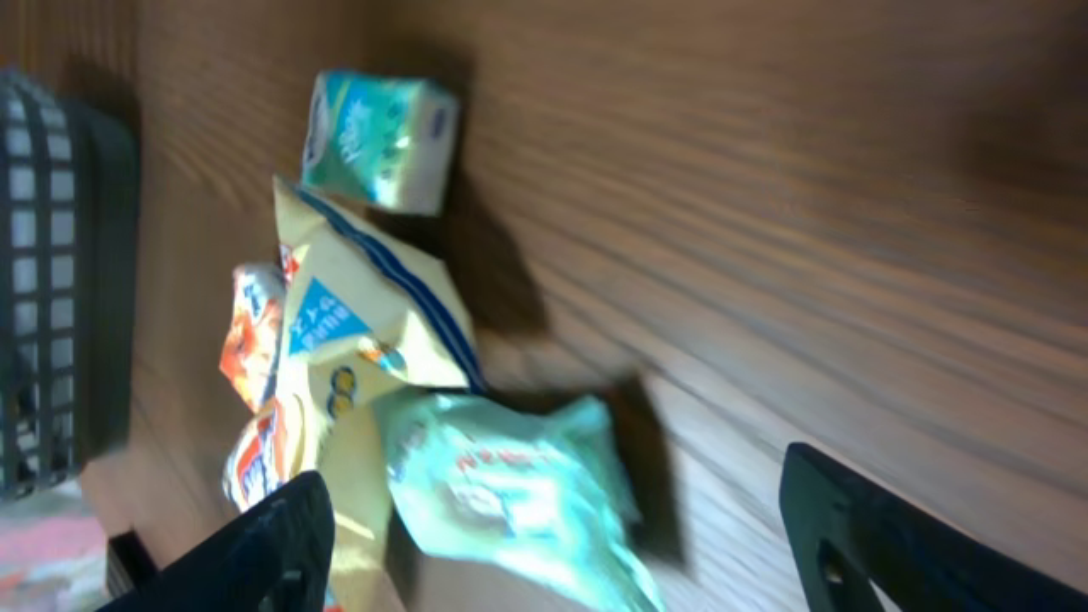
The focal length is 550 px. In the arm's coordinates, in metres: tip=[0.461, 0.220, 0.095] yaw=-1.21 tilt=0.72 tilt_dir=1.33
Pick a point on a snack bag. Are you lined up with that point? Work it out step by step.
Snack bag: at (383, 119)
Spot straight below the gripper: (725, 403)
Error right in the image: about -0.125 m
Error up in the image: about 0.100 m
Image right, in the arm's axes = (cos(yaw), sin(yaw)) = (cos(-1.21), sin(-1.21)) = (0.353, -0.936)
Image up, in the arm's axes = (-sin(yaw), cos(yaw)) = (0.936, 0.353)
Move = error right * image right + error up * image up = -0.125 * (0.353, -0.936) + 0.100 * (0.936, 0.353) = (0.049, 0.152) m
Target = tip + move = (0.461, 0.220) + (0.049, 0.152) = (0.510, 0.372) m
Length of the move = sqrt(0.049^2 + 0.152^2) = 0.160 m
Lined up (within 0.02 m)? 0.160 >= 0.02, so no
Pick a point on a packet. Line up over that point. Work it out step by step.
Packet: at (507, 481)
Spot straight below the gripper: (725, 403)
Error right in the image: about -0.064 m
Error up in the image: about -0.030 m
Image right, in the arm's axes = (cos(yaw), sin(yaw)) = (cos(-1.21), sin(-1.21)) = (0.353, -0.936)
Image up, in the arm's axes = (-sin(yaw), cos(yaw)) = (0.936, 0.353)
Move = error right * image right + error up * image up = -0.064 * (0.353, -0.936) + (-0.030) * (0.936, 0.353) = (-0.051, 0.049) m
Target = tip + move = (0.461, 0.220) + (-0.051, 0.049) = (0.410, 0.269) m
Length of the move = sqrt((-0.051)^2 + 0.049^2) = 0.071 m
Lined up already (within 0.02 m)? 0.071 >= 0.02, so no
